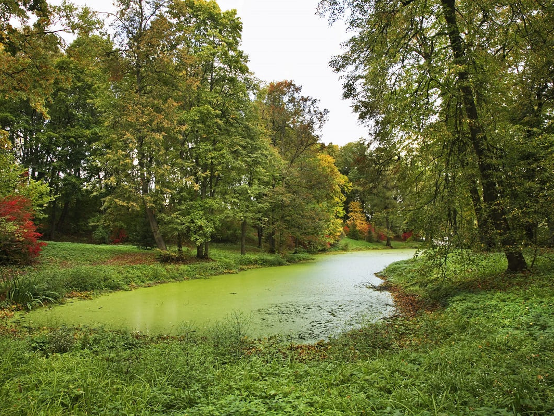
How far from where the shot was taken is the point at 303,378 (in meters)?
2.98

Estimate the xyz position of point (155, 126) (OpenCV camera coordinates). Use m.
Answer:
(-4.49, -3.00, 11.11)

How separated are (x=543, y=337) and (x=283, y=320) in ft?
11.9

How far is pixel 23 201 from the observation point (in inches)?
360

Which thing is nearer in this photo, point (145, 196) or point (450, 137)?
point (450, 137)

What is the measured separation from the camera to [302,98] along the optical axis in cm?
1901

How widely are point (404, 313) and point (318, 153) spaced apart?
1687 centimetres

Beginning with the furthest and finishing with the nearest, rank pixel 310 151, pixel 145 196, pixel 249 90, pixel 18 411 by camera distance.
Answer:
1. pixel 310 151
2. pixel 249 90
3. pixel 145 196
4. pixel 18 411

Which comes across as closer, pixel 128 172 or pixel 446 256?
pixel 446 256

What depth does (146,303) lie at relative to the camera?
684 centimetres

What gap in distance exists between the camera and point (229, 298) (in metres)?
7.36

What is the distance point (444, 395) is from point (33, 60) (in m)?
7.39

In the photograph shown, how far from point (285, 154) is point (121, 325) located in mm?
16029

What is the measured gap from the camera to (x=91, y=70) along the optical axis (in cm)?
1094

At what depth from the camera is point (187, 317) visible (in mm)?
5734

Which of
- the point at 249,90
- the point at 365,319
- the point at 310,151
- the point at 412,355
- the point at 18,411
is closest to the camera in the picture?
the point at 18,411

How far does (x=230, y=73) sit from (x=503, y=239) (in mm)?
12043

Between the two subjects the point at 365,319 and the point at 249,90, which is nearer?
the point at 365,319

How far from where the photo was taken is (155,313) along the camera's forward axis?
19.8 ft

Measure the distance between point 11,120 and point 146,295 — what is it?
16.3 metres

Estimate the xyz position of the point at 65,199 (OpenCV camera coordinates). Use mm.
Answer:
(-12944, -509, 18314)

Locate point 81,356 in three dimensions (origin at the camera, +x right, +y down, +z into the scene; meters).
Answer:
(-2.27, 1.73, 3.49)

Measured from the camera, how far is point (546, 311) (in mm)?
3962
